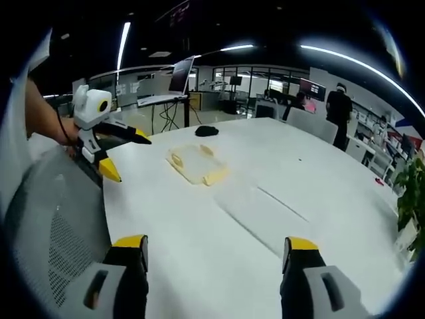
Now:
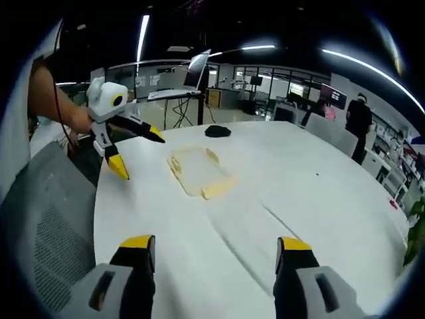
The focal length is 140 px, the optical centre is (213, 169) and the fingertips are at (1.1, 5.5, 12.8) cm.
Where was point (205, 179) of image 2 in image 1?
[204, 170]
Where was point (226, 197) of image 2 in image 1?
[225, 183]
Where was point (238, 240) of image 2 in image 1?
[243, 216]
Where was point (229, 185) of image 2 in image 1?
[226, 173]
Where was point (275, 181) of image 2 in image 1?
[266, 168]
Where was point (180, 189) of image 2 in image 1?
[183, 179]
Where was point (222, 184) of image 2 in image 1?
[219, 173]
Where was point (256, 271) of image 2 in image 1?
[264, 239]
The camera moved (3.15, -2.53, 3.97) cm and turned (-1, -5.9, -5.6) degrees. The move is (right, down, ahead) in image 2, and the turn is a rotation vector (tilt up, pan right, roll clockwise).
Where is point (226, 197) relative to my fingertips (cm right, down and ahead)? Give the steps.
In image 1: (225, 183)
Lens distortion: too large to triangulate
Estimated depth ~ 27.1 cm
Right of the camera = (x - centre x) * depth / focal length = (226 - 213) * 27.1 / 140 = 2.5 cm
Down from the camera = (y - centre y) * depth / focal length = (197 - 169) * 27.1 / 140 = 5.4 cm
From the fingertips = (right, down, depth) - fingertips = (2.5, 5.4, 27.1) - (1.1, 5.5, 12.8) = (1.4, -0.1, 14.3) cm
Between the fingers? no
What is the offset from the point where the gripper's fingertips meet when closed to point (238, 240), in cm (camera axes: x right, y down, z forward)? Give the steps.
In image 1: (243, 216)
Lens distortion: too large to triangulate
Estimated depth ~ 19.5 cm
Right of the camera ~ 3.8 cm
Down from the camera ~ 11.0 cm
From the fingertips = (right, down, depth) - fingertips = (3.8, 11.0, 19.5) - (1.1, 5.5, 12.8) = (2.7, 5.5, 6.7) cm
Between the fingers? no
